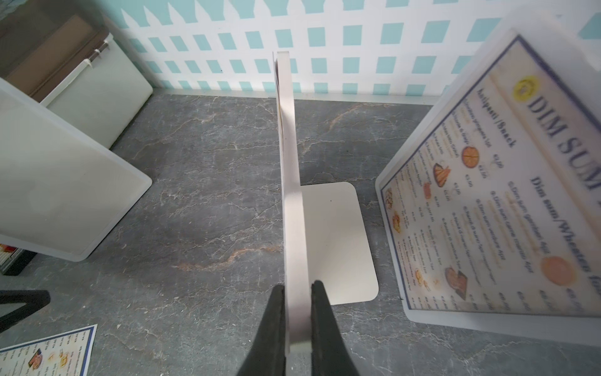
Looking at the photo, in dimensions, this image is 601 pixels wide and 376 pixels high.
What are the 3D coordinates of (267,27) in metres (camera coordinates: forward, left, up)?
(0.378, 0.050, 0.259)

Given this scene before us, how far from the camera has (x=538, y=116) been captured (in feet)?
0.401

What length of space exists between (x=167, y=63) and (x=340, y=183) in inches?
19.44

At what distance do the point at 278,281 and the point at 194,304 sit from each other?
12.4 cm

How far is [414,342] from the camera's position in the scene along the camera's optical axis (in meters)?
0.234

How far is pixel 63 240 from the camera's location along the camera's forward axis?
0.331 m

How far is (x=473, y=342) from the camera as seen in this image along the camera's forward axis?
225 millimetres

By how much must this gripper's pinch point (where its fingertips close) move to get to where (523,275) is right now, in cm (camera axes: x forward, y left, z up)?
(3.0, -13.6, -0.1)

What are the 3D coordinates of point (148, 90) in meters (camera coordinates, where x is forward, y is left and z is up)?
(0.524, 0.368, 0.214)

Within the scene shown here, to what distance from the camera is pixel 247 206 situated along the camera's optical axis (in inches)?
13.72

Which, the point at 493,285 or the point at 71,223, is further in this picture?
the point at 71,223

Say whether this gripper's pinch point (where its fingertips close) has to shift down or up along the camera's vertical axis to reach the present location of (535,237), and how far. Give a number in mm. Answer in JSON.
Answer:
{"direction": "up", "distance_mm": 21}

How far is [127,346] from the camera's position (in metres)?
0.288

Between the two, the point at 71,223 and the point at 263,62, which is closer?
the point at 71,223

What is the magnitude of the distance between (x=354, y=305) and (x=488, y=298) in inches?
5.73

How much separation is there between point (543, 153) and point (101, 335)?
1.661 feet

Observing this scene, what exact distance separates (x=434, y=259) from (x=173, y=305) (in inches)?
13.24

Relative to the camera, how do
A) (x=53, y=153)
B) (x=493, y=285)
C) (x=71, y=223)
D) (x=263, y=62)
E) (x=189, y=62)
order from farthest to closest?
(x=189, y=62)
(x=263, y=62)
(x=71, y=223)
(x=53, y=153)
(x=493, y=285)

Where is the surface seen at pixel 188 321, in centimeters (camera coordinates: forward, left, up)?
(28.7, 14.6, -17.8)

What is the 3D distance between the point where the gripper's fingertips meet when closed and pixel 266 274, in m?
0.216

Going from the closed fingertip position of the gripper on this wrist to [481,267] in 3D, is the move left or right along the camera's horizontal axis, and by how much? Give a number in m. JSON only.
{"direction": "right", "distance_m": 0.134}

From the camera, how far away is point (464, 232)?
0.547ft

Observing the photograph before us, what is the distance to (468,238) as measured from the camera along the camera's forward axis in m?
0.163

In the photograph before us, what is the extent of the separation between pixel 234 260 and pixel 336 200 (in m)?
0.174

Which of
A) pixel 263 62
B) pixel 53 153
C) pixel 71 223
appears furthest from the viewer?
pixel 263 62

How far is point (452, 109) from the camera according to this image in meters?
0.179

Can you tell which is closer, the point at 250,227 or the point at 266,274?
the point at 266,274
